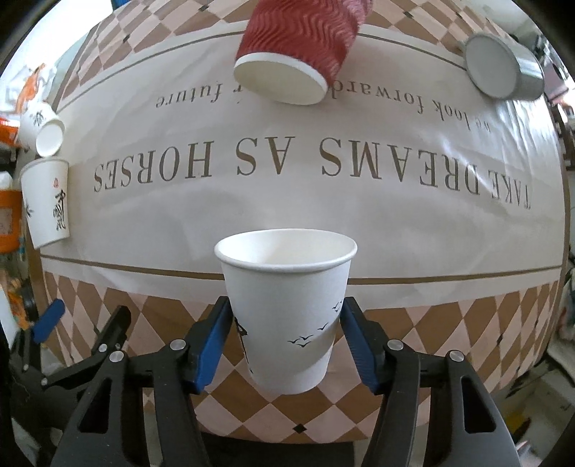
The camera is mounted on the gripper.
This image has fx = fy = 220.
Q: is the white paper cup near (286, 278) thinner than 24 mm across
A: No.
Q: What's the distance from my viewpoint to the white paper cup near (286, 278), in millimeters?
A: 78 mm.
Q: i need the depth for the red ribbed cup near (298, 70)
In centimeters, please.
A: 9.0 cm.
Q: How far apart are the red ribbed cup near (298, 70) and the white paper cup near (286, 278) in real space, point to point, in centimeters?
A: 10.4 cm.
